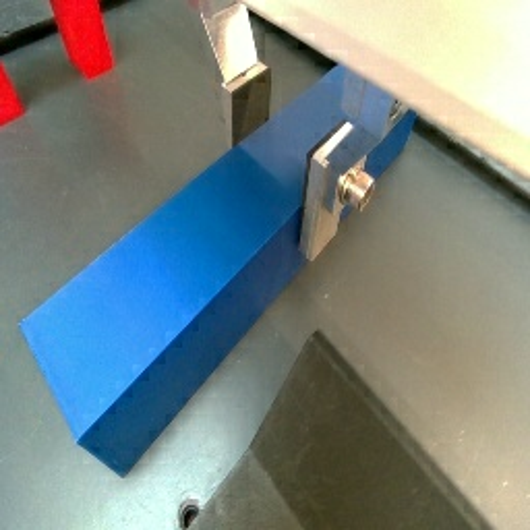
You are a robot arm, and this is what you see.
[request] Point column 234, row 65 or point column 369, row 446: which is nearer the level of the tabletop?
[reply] point column 369, row 446
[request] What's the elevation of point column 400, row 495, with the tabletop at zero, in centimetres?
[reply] 3.1
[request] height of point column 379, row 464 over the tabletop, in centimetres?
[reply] 3.2
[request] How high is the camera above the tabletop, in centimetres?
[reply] 12.7
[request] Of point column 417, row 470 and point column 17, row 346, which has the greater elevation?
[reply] point column 417, row 470
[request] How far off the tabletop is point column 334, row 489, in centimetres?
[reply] 2.0
